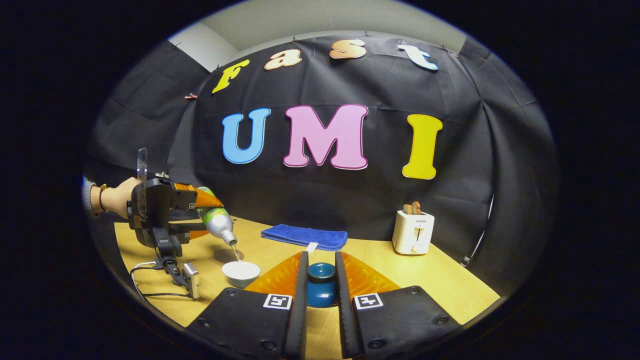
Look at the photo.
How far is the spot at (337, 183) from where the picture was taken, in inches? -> 27.1 in
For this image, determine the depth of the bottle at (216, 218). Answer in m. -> 0.279 m
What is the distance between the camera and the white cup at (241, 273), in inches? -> 9.6 in
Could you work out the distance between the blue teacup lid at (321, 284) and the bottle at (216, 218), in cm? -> 28.5 cm
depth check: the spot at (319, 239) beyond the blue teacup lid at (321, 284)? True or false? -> True
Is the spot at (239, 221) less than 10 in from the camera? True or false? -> False
